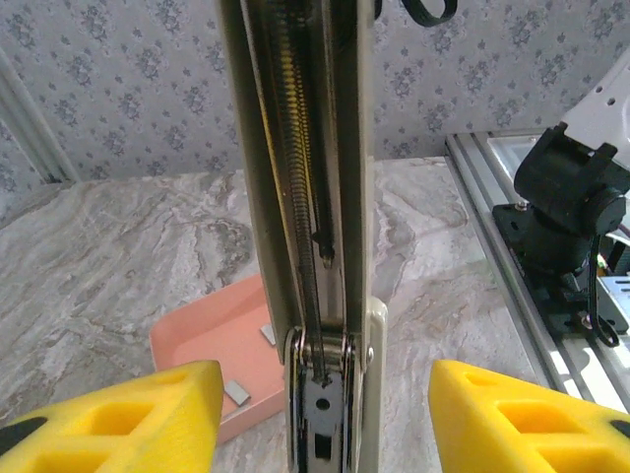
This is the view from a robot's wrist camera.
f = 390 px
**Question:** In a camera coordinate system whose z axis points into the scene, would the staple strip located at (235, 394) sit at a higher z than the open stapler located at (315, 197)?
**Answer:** yes

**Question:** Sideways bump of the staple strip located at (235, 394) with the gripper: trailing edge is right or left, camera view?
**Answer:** right

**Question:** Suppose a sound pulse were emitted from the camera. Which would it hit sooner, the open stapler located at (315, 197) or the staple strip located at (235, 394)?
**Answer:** the open stapler

